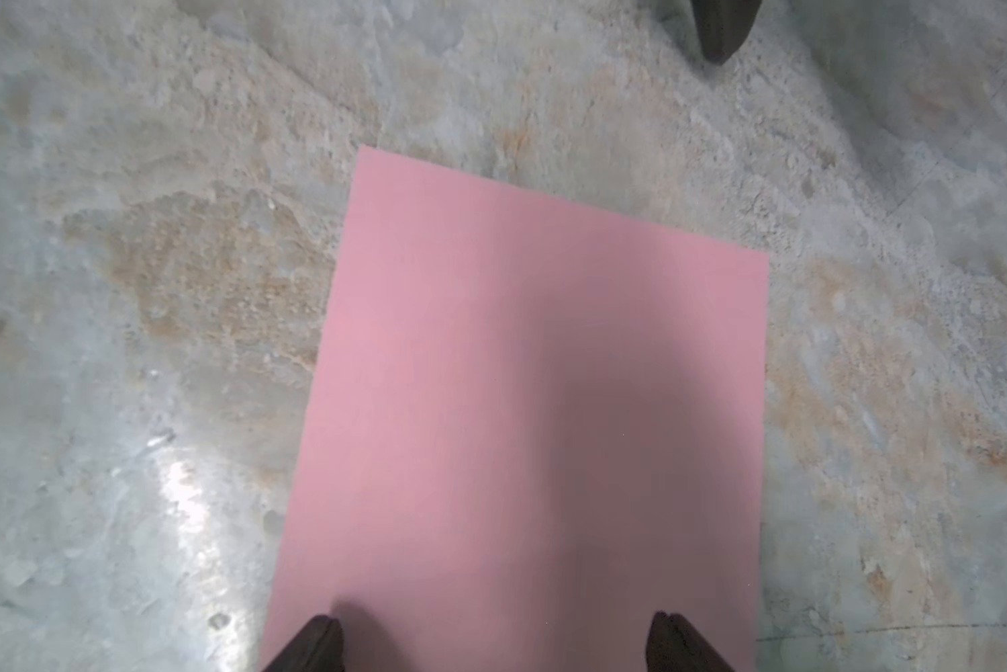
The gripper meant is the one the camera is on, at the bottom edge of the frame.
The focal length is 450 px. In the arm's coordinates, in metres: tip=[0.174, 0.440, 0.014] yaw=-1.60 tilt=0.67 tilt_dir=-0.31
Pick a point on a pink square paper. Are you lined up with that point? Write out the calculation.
Pink square paper: at (533, 416)
Going straight down, the gripper lands at: (482, 632)
Offset right in the image ≈ 0.013 m
Offset up in the image ≈ 0.048 m
Image right, in the arm's axes = (cos(yaw), sin(yaw)) = (cos(-1.60), sin(-1.60)) = (-0.029, -1.000)
Image up, in the arm's axes = (-sin(yaw), cos(yaw)) = (1.000, -0.029)
Move = offset right * image right + offset up * image up = 0.013 * (-0.029, -1.000) + 0.048 * (1.000, -0.029) = (0.048, -0.014) m
Target = tip + move = (0.174, 0.440) + (0.048, -0.014) = (0.222, 0.426) m
Distance to move = sqrt(0.048^2 + (-0.014)^2) = 0.050 m
Lined up (within 0.02 m)? 0.050 >= 0.02, so no
